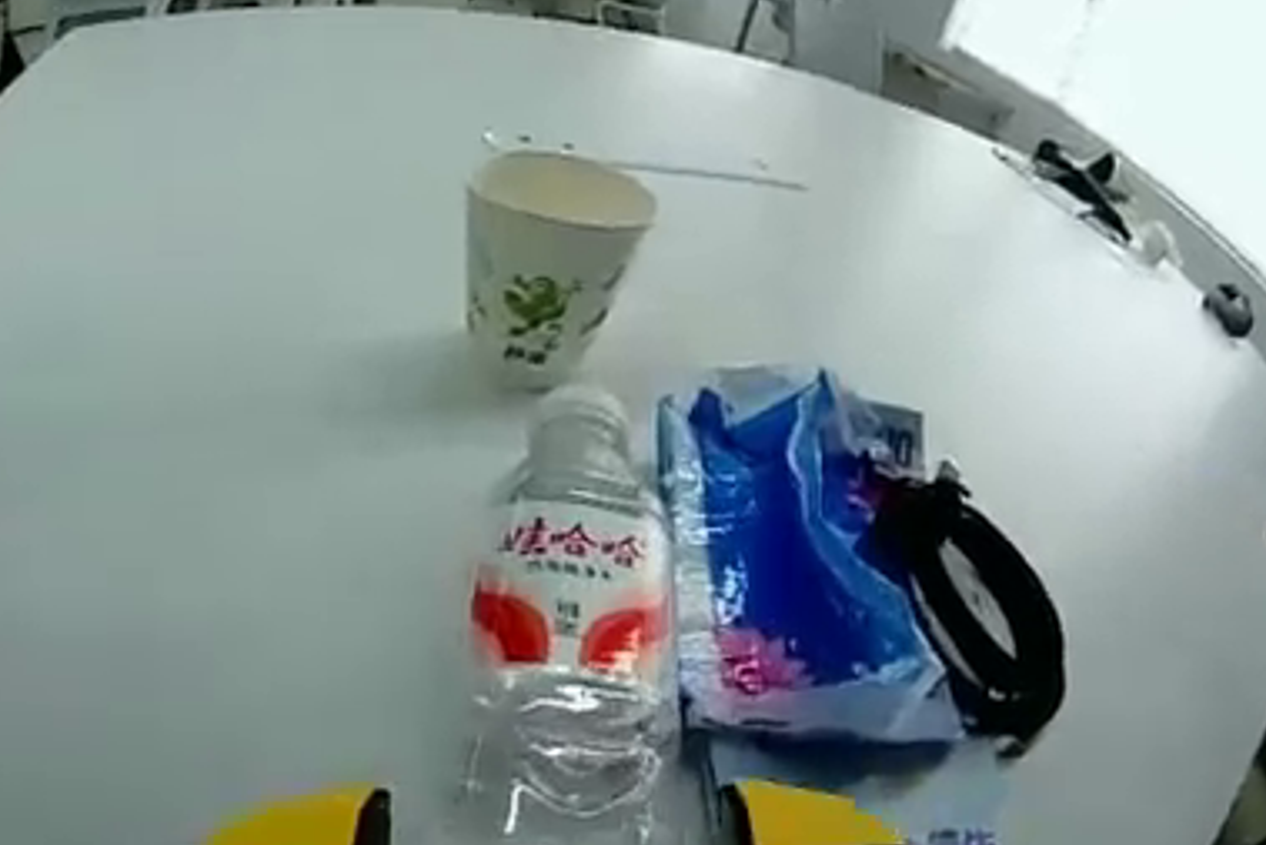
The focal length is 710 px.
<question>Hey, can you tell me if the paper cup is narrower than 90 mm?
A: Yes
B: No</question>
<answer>A</answer>
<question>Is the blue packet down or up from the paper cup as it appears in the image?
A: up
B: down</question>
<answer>B</answer>
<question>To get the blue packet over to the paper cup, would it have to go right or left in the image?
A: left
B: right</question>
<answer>A</answer>
